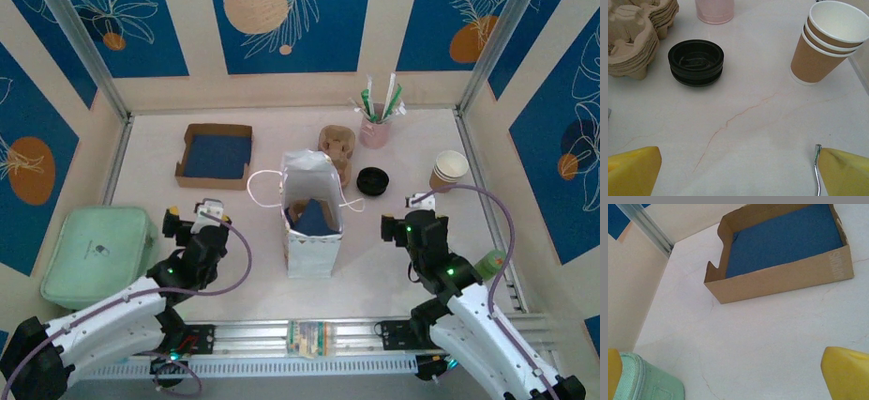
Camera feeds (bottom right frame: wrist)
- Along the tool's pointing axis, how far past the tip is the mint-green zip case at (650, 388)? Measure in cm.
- Approximately 8.4 centimeters.
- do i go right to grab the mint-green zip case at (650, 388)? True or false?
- false
